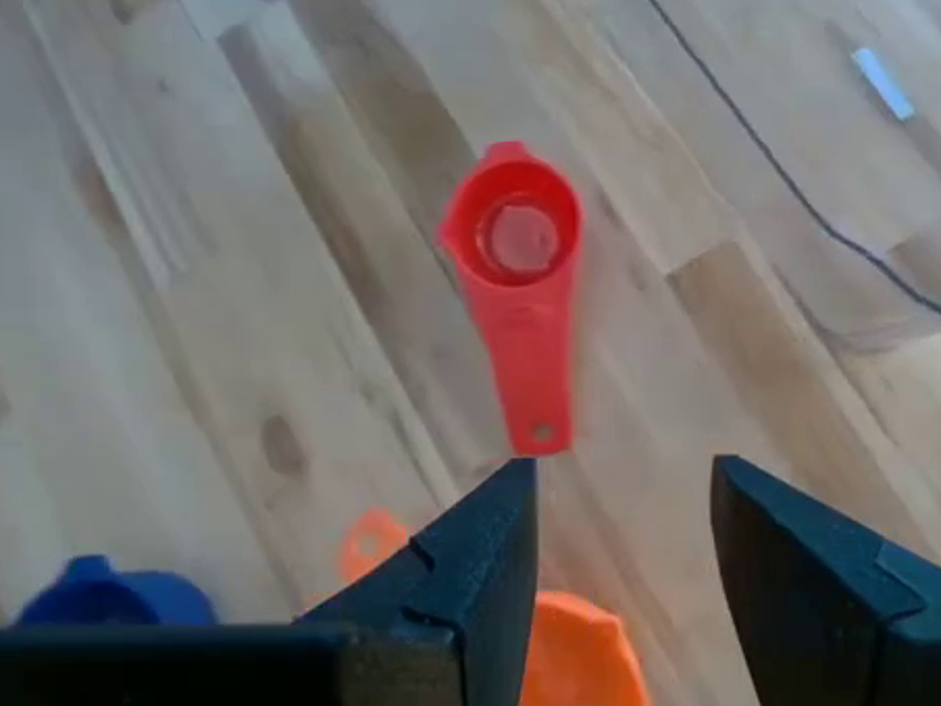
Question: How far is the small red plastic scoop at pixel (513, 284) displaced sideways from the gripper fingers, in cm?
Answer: 3.5 left

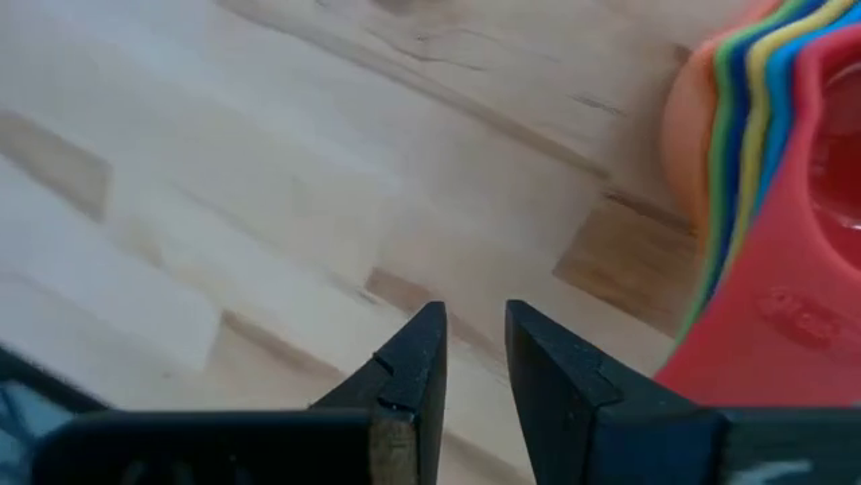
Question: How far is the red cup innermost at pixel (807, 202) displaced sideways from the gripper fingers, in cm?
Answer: 6.0 right

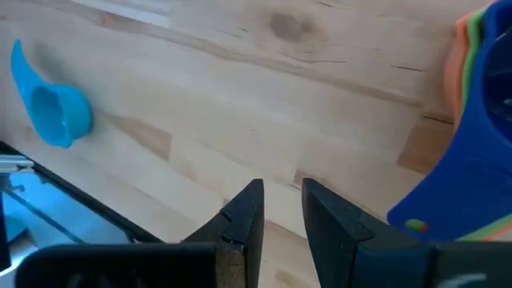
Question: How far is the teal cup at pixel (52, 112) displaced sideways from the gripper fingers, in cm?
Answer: 24.0 left

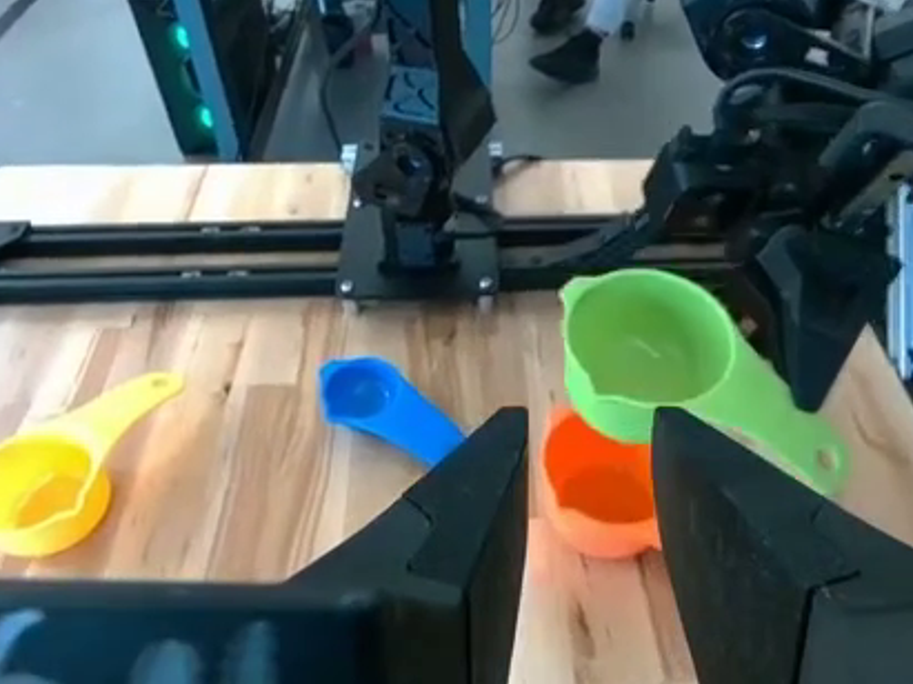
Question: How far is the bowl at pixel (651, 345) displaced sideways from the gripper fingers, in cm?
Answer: 4.8 right

